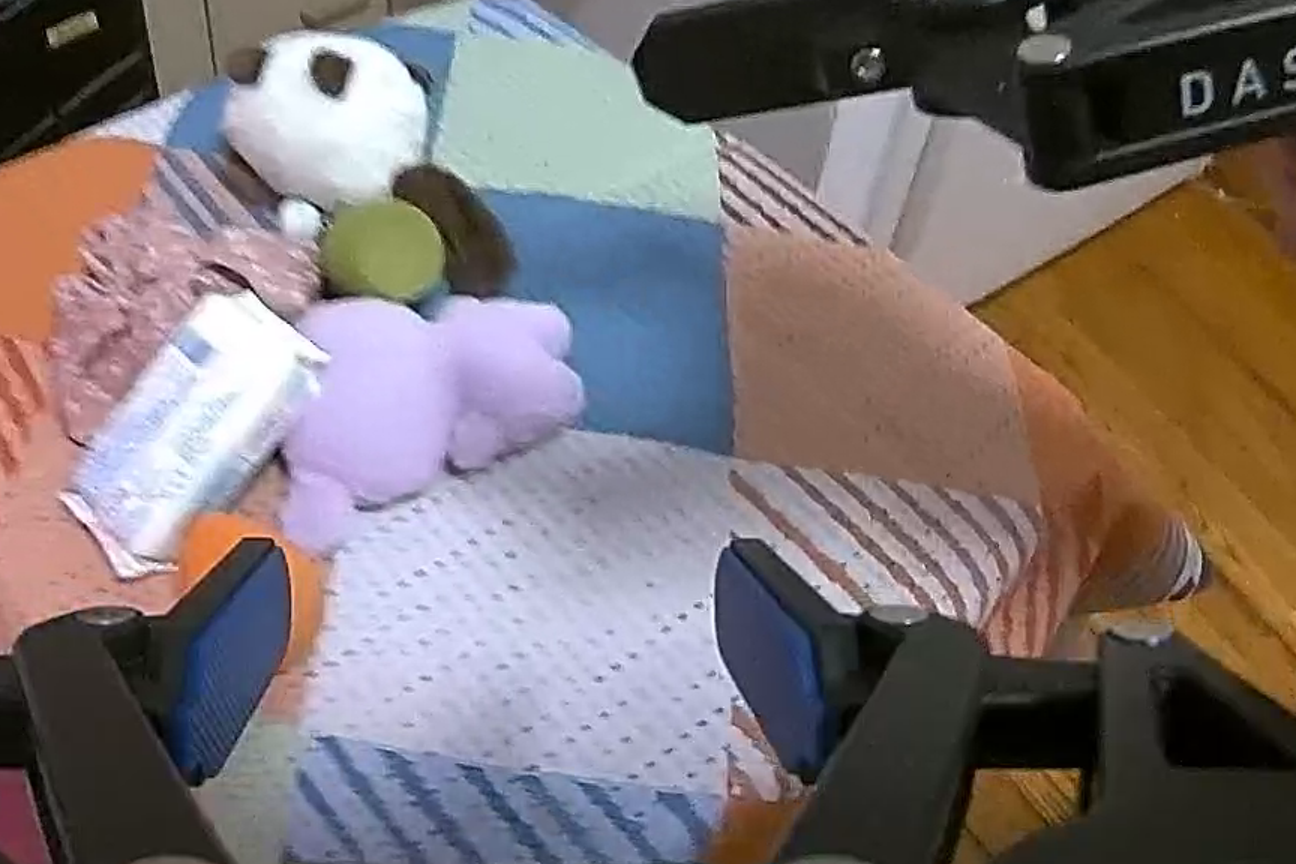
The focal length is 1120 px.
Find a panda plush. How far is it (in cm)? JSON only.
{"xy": [327, 111], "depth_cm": 40.2}
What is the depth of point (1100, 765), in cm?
7.0
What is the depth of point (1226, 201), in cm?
150.2
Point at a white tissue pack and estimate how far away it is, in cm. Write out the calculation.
Location: (201, 440)
Opposite edges: (100, 546), (283, 320)
Size in the image = sqrt((283 - 100)^2 + (546 - 320)^2) = 291 px
Physical size ≈ 9.0 cm
Distance from the camera = focal length * physical size / size in the image = 1120 * 9.0 / 291 = 34.6 cm
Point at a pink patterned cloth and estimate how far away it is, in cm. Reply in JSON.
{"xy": [165, 290], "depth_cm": 35.8}
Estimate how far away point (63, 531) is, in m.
0.335
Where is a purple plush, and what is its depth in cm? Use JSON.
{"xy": [417, 408], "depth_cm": 34.1}
